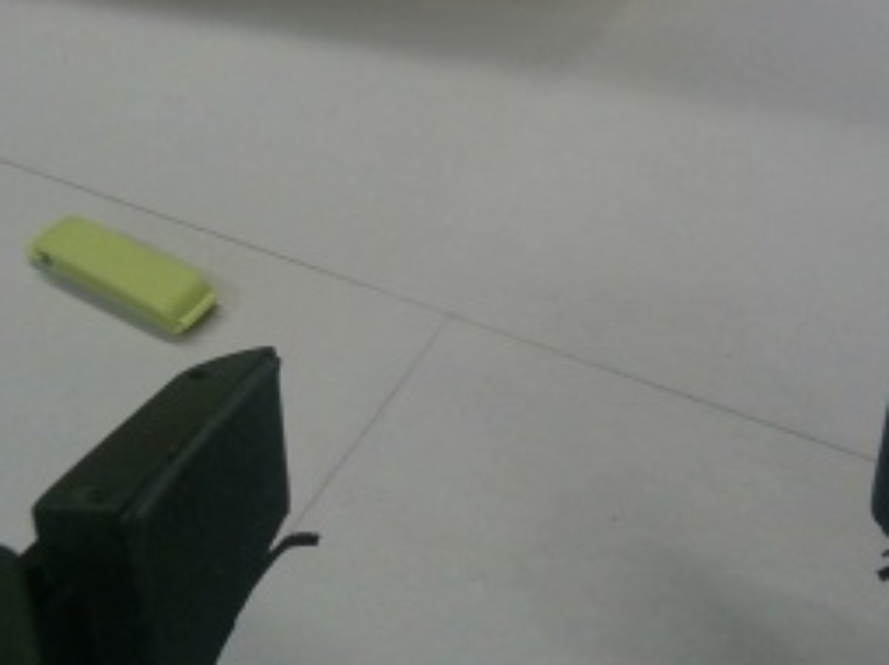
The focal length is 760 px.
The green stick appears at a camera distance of 18.4 centimeters.
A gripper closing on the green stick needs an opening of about 1.7 centimeters.
